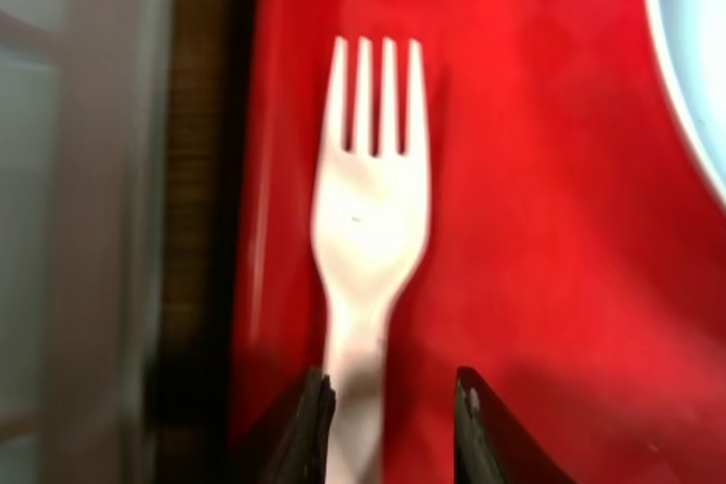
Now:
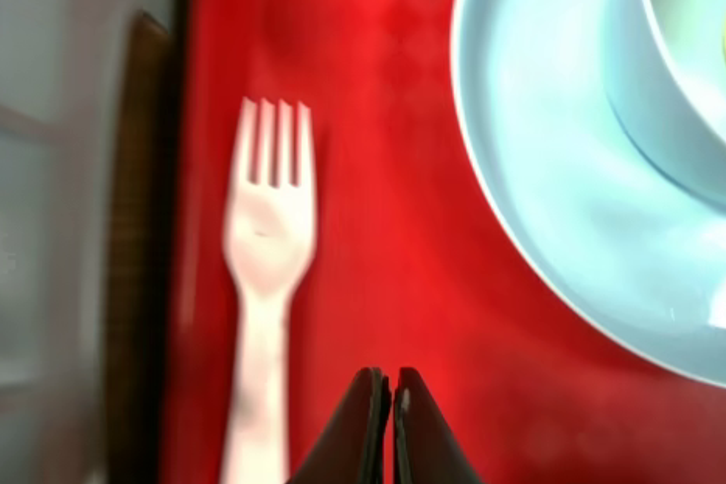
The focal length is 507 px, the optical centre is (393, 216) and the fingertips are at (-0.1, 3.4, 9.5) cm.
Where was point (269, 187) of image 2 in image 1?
[369, 157]
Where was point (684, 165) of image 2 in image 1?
out of view
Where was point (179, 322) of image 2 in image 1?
[248, 330]
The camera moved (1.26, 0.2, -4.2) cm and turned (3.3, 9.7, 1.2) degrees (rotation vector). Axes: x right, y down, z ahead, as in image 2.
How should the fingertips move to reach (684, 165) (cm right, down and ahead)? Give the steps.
Match in image 1: out of view, so can't triangulate
Estimated depth ≈ 14.5 cm
Right of the camera = (x − centre x) × depth ÷ focal length = (684 − 393) × 14.5 ÷ 507 = 8.3 cm
Down from the camera = (y − centre y) × depth ÷ focal length = (165 − 216) × 14.5 ÷ 507 = -1.5 cm
From the fingertips = (right, down, depth) − fingertips = (8.3, -1.5, 14.5) − (-0.1, 3.4, 9.5) = (8.4, -4.9, 5.0) cm
Between the fingers? no
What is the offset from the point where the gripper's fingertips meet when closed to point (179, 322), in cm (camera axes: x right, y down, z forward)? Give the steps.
Match in image 1: (248, 330)
Lens distortion: small
With the camera's turn undone = (248, 330) rotated by (-3.3, -9.7, -1.2) degrees = (149, 374)
Disparity in y = 374 − 322 = 52 px
Pixels from centre = 374 − 216 = 158 px
Depth = (focal length × move down − pixels from centre × move ahead) ÷ disparity = (507 × 0.2 − 158 × (-4.2)) ÷ 52 = (101.4 − (-663.6)) ÷ 52 = 765 ÷ 52 = 14.7 cm
Right of the camera = (x − centre x) × depth ÷ focal length = (179 − 393) × 14.7 ÷ 507 = -6.2 cm
Down from the camera = (y − centre y) × depth ÷ focal length = (322 − 216) × 14.7 ÷ 507 = 3.1 cm
From the fingertips = (right, down, depth) − fingertips = (-6.2, 3.1, 14.7) − (-0.1, 3.4, 9.5) = (-6.1, -0.3, 5.2) cm
Between the fingers? no
